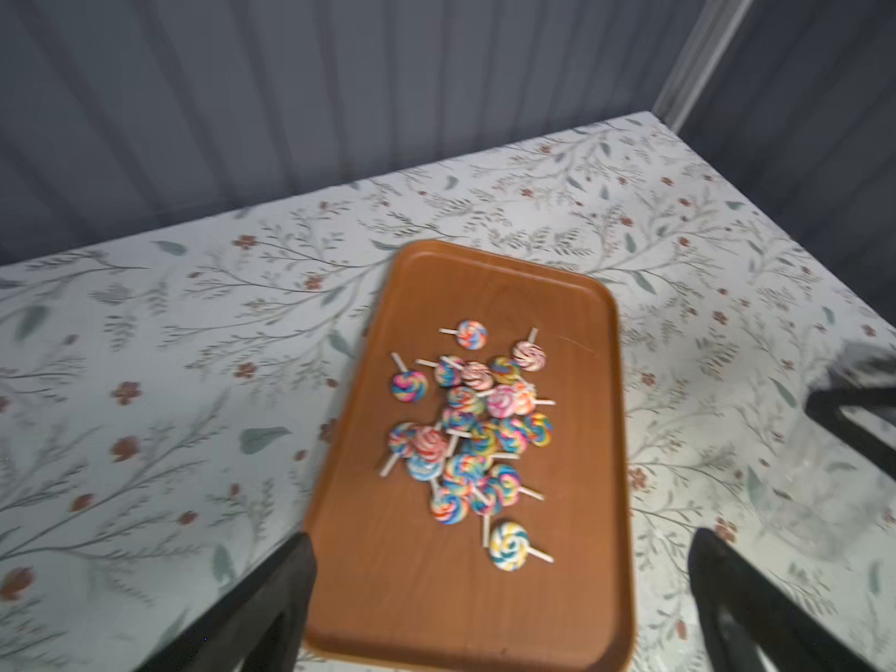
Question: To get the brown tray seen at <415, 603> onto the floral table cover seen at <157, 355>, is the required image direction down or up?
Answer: Up

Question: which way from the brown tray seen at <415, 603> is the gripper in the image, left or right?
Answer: Right

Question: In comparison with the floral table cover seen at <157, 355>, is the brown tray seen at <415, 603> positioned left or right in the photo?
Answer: Right

